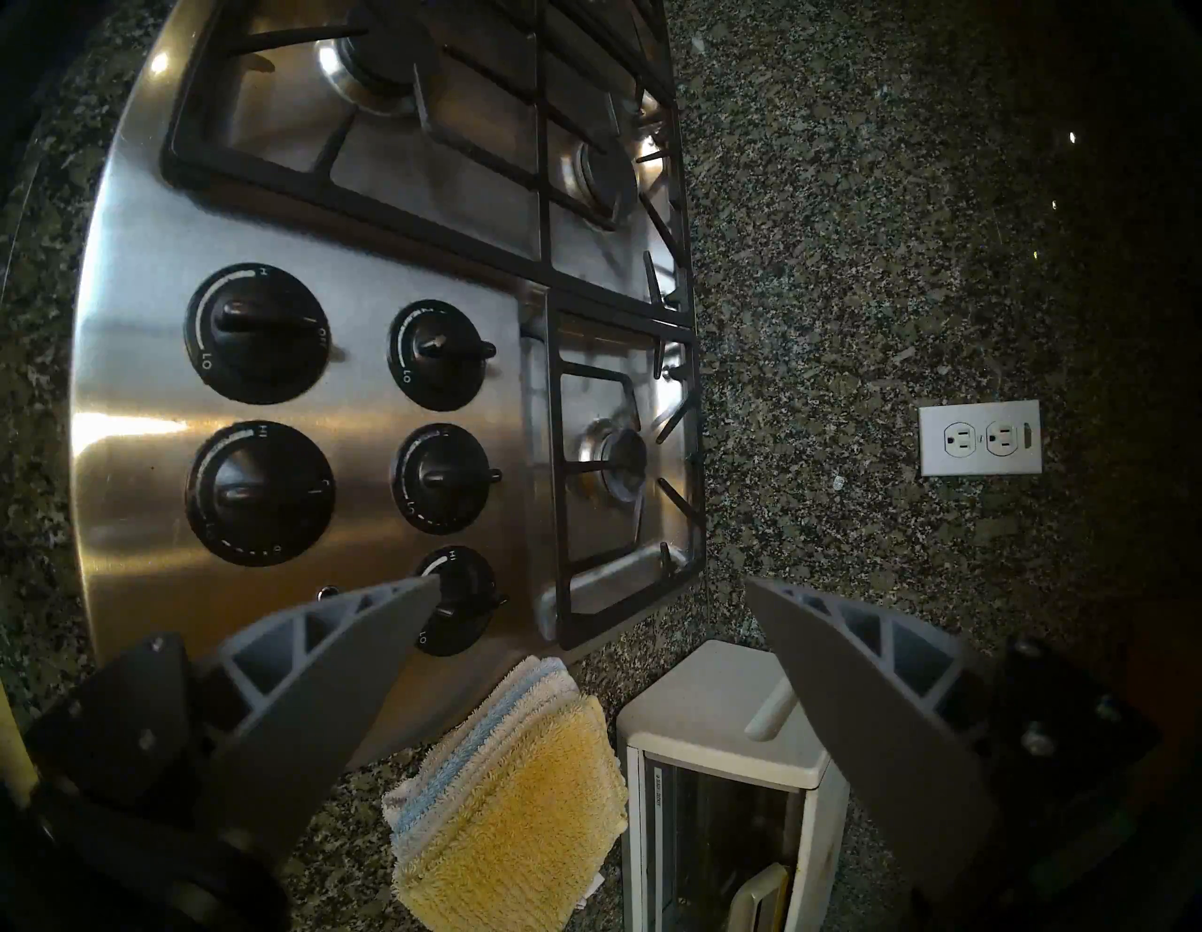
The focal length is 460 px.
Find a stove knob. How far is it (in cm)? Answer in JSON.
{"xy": [260, 483], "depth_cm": 19.6}
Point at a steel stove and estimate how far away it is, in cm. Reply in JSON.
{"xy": [386, 337], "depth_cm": 25.3}
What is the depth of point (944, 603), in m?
0.415
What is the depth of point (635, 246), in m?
0.444
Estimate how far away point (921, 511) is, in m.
0.429
